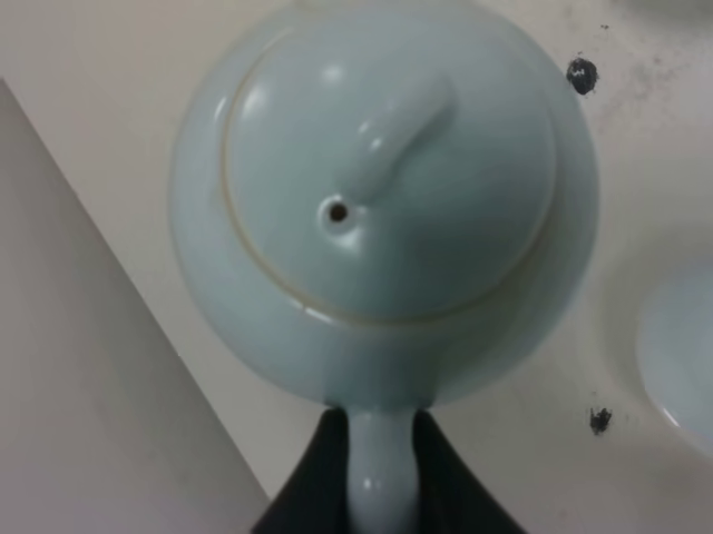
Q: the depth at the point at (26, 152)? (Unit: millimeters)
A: Around 422 millimeters.
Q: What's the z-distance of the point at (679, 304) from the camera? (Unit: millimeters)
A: 208 millimeters from the camera.
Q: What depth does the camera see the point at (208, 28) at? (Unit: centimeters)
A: The depth is 31.0 centimeters.
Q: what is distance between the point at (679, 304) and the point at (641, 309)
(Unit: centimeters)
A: roughly 1.2 centimeters
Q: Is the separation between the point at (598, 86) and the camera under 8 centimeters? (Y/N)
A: N
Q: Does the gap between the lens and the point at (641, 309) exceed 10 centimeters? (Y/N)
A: Y
